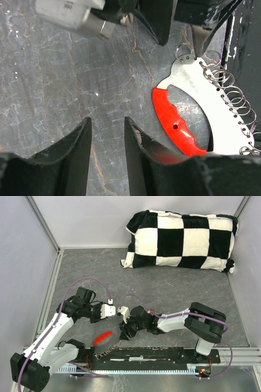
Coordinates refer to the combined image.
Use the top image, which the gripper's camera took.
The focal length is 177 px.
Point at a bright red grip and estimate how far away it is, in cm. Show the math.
Location: (172, 123)
Edges: (164, 130), (182, 119)
Size in pixels = sqrt((182 - 164)**2 + (130 - 119)**2) = 21 px
Physical size ~ 2.8 cm
Depth = focal length * physical size / size in pixels = 177 * 2.8 / 21 = 23.6 cm
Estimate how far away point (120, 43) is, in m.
0.238
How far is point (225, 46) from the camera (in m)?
0.218
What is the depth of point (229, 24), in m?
0.213
